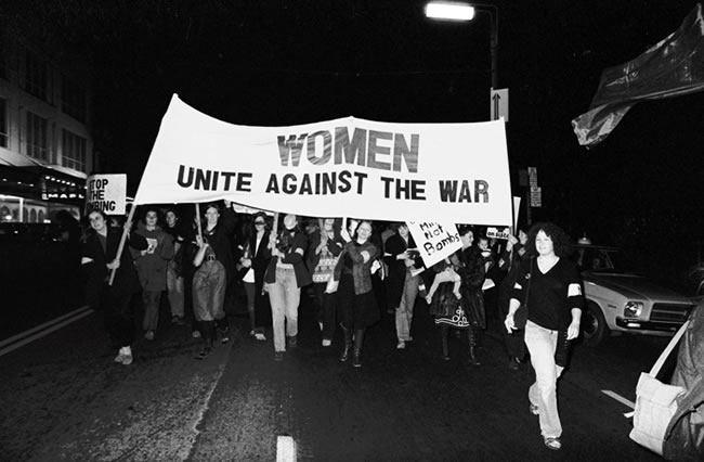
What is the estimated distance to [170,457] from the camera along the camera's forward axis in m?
4.26

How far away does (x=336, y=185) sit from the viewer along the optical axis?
19.2 feet

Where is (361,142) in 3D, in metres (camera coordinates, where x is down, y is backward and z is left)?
(-0.89, -5.96, -0.09)

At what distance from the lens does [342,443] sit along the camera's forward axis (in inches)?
182

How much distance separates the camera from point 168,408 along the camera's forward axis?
5.35 meters

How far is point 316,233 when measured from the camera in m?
8.43

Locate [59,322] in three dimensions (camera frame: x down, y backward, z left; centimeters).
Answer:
(156, -1001, 498)

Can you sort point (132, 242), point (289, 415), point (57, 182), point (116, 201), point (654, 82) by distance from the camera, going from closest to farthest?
1. point (654, 82)
2. point (289, 415)
3. point (132, 242)
4. point (116, 201)
5. point (57, 182)

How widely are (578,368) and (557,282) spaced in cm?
311

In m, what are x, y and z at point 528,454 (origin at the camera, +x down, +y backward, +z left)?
(1.68, -4.43, -1.33)

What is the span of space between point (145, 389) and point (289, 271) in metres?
2.39

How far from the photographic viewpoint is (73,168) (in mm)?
36875

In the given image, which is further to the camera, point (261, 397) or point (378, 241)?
point (378, 241)

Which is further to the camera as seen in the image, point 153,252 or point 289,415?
point 153,252

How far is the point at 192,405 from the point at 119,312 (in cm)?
201

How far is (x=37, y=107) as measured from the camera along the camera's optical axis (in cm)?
3142

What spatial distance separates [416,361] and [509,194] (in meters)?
2.85

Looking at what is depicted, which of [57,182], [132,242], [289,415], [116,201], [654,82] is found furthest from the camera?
[57,182]

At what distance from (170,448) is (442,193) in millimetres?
3320

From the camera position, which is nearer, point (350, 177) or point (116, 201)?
point (350, 177)

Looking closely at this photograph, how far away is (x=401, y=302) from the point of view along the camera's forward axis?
27.3 ft

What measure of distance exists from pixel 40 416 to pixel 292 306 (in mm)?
3330

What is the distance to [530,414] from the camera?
5406 mm
